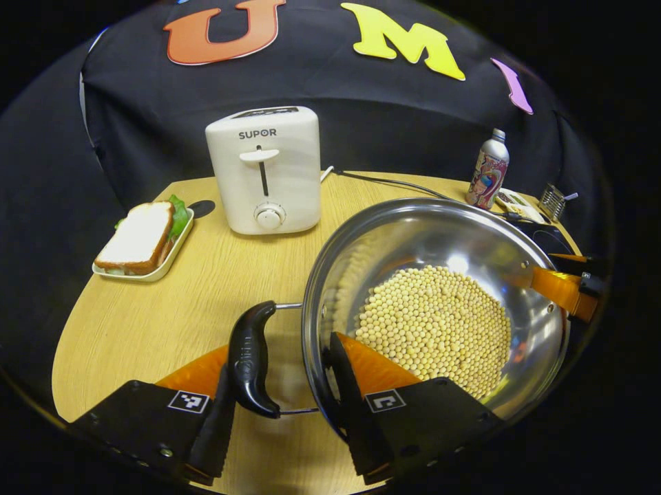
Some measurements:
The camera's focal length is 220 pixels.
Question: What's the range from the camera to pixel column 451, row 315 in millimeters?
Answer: 190 millimetres

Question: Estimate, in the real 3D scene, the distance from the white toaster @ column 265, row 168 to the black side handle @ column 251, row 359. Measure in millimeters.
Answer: 186 millimetres

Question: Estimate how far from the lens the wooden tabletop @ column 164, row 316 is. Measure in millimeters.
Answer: 160 millimetres

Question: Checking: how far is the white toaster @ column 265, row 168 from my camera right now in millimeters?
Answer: 196 millimetres

